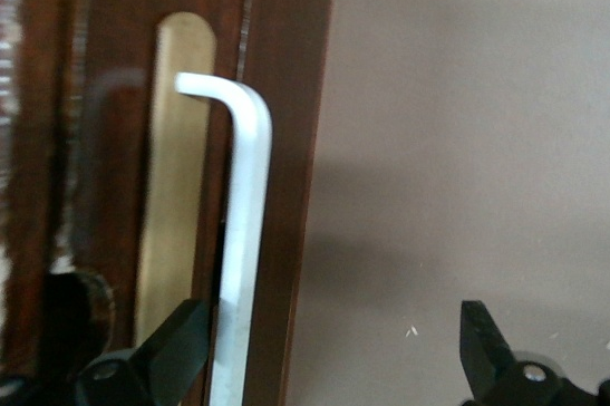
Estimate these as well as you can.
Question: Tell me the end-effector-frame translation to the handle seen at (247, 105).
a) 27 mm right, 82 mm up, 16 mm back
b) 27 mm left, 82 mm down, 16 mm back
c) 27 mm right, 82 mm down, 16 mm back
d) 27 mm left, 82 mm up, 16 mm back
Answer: d

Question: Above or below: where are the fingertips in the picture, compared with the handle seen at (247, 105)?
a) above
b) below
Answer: b

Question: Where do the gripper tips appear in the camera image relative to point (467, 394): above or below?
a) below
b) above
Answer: b

